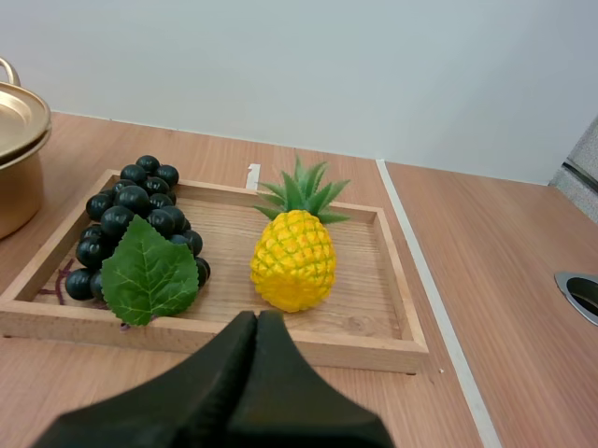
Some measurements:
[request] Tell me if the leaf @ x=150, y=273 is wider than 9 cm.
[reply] No
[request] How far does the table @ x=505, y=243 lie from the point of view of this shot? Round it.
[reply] Approximately 39 cm
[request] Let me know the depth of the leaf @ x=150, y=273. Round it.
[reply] Approximately 21 cm
